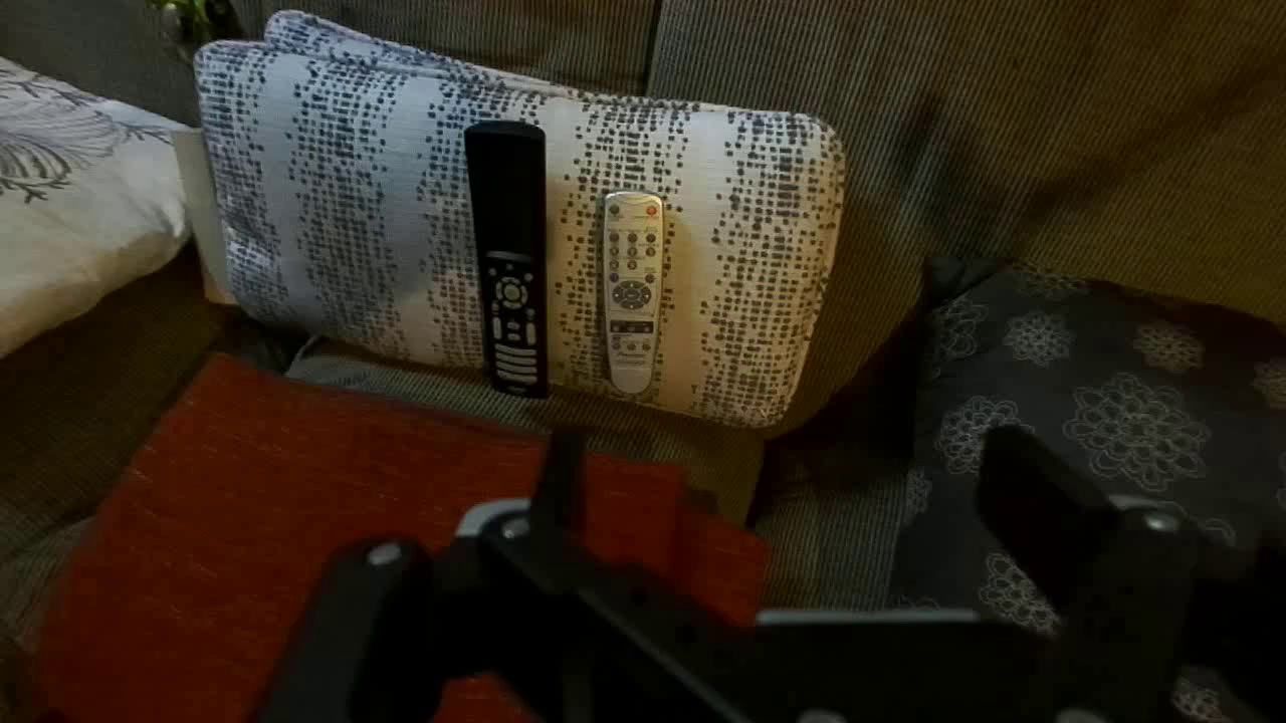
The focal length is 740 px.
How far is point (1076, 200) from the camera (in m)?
0.651
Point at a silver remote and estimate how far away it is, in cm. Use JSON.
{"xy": [633, 291], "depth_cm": 57.9}
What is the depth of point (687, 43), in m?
0.662
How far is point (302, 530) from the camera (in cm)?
54.9
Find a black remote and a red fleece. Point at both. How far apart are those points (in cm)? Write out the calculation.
Black remote: at (509, 271), depth ≈ 58.0 cm
Red fleece: at (302, 512), depth ≈ 55.5 cm
Gap in the image plane ≈ 23.9 cm
Depth gap = 58.0 − 55.5 = 2.5 cm
Straight-line distance = √(gap in the image plane² + depth gap²) = √(23.9² + 2.5²) = 24.0 cm
